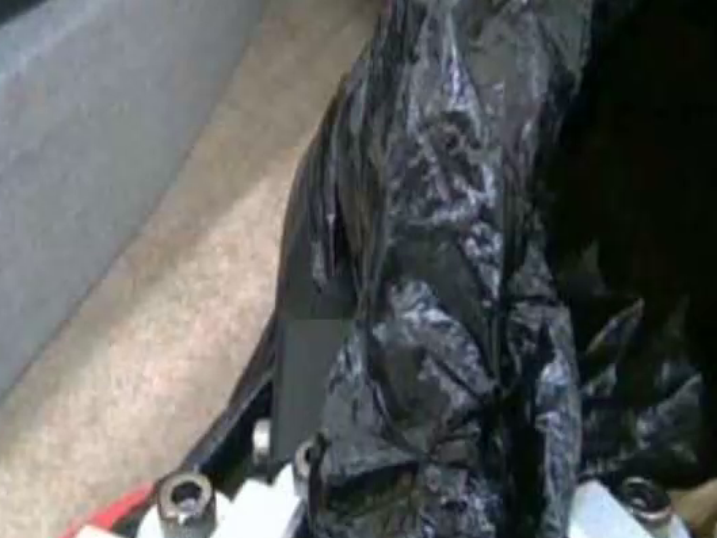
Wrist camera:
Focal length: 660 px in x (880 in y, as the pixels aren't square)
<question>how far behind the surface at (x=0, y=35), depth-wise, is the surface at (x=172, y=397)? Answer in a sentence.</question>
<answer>The depth of the surface at (x=172, y=397) exceeds that of the surface at (x=0, y=35) by 0.08 m.</answer>
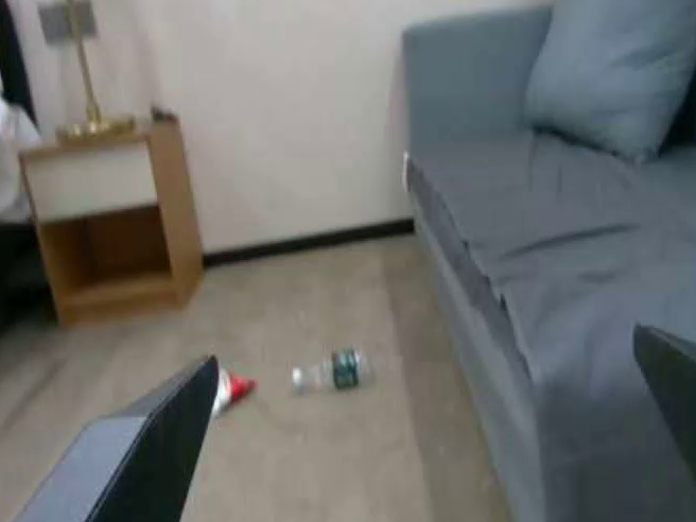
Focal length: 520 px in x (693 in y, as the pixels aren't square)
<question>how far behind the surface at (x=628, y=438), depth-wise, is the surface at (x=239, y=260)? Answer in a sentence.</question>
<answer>The depth of the surface at (x=239, y=260) exceeds that of the surface at (x=628, y=438) by 1.58 m.</answer>
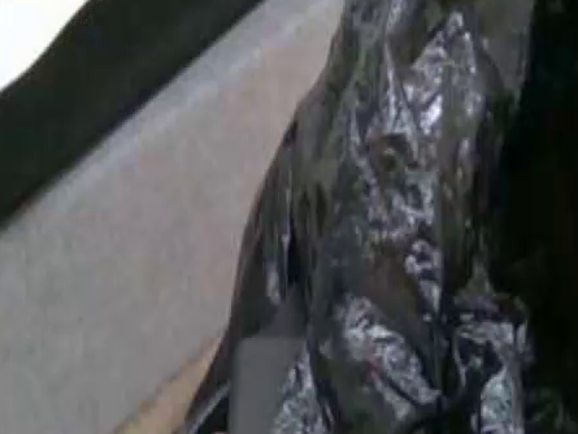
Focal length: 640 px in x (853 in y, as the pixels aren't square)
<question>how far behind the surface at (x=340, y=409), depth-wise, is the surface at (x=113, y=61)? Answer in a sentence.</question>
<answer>The depth of the surface at (x=113, y=61) exceeds that of the surface at (x=340, y=409) by 0.27 m.</answer>
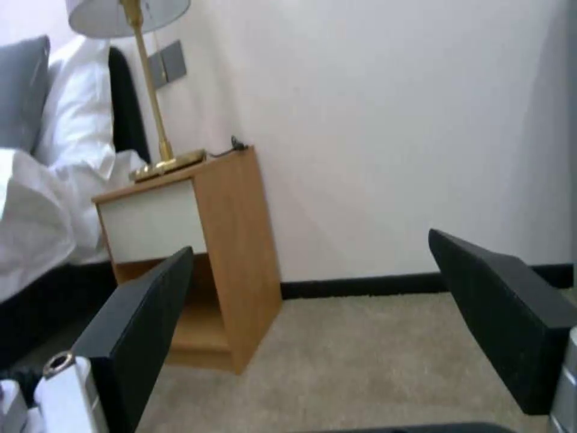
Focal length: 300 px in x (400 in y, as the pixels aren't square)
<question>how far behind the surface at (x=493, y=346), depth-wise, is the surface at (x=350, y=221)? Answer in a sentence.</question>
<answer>The depth of the surface at (x=350, y=221) exceeds that of the surface at (x=493, y=346) by 0.84 m.</answer>
